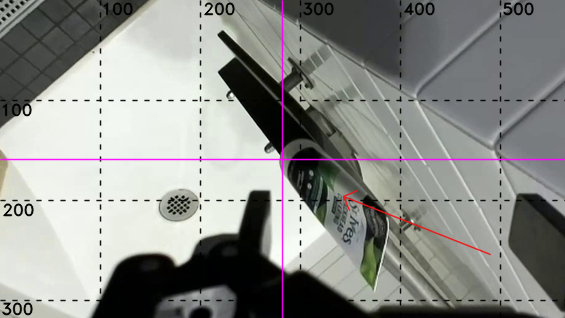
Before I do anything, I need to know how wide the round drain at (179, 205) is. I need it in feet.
0.4 ft
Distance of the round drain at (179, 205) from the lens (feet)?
4.5 ft
